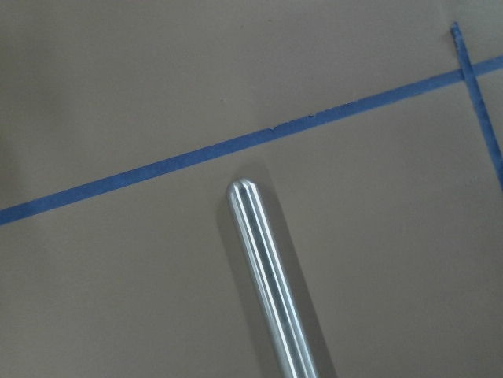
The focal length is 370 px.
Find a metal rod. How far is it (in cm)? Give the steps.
Pixel: (250, 216)
Edges: (256, 285), (285, 276)
Size in pixels = √((285 - 256)² + (285 - 276)²) = 30 px
Actual size ≈ 2.1 cm
Depth = focal length · actual size / size in pixels = 370 · 2.1 / 30 = 25.9 cm
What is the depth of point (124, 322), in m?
0.252
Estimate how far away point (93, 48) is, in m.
0.258
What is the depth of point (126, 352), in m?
0.251
